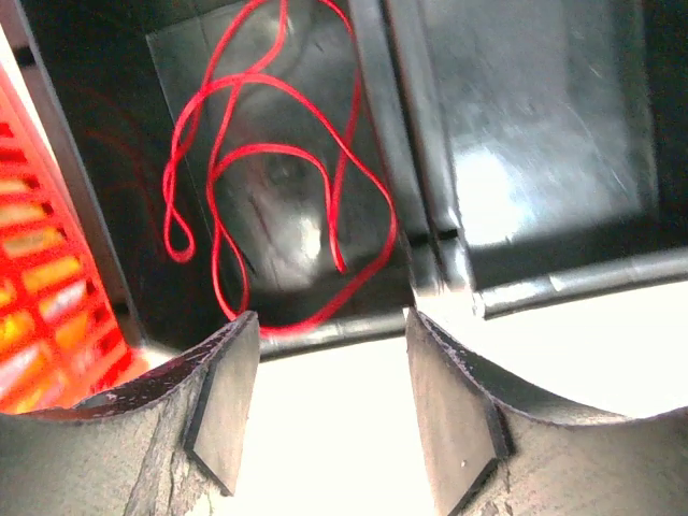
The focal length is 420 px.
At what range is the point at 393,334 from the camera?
188 mm

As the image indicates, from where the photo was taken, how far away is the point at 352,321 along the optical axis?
7.29 inches

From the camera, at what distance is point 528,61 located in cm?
18.7

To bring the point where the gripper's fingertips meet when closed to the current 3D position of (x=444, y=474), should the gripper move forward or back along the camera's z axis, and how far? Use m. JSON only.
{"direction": "back", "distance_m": 0.053}

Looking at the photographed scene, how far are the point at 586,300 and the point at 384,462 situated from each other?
5.89 inches

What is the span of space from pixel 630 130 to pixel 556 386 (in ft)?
0.44

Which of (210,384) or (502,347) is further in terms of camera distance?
(502,347)

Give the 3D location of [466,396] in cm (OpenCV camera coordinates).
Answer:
(2.4, 2.6, 8.1)

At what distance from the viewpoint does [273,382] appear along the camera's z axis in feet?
0.80

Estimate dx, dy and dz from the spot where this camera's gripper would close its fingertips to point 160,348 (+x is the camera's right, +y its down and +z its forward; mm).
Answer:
(-70, 15, 21)

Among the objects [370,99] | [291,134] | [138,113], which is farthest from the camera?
[291,134]

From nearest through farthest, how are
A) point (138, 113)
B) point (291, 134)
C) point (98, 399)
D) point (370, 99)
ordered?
point (98, 399)
point (370, 99)
point (138, 113)
point (291, 134)

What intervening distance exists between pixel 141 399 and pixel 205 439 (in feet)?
0.06

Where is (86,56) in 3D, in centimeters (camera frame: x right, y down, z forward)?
(-9.8, -7.8, 15.8)

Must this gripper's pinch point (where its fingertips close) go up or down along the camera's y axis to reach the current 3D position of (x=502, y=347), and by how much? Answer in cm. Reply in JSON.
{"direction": "down", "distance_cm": 2.6}

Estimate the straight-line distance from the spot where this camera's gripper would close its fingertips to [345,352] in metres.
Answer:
0.09

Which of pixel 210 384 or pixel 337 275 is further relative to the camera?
pixel 337 275

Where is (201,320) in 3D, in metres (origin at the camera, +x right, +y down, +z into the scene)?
(-0.069, 0.029, 0.203)

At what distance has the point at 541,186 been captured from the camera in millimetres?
199

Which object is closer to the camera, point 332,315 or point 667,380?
point 332,315

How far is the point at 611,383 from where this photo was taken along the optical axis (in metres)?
0.22

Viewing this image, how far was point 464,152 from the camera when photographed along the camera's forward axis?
19.9cm

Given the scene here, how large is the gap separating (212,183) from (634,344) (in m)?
0.23

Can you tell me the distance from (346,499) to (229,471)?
0.18 meters

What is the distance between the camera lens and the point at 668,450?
37 millimetres

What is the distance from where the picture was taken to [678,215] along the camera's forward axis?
0.19m

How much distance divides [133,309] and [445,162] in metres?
0.12
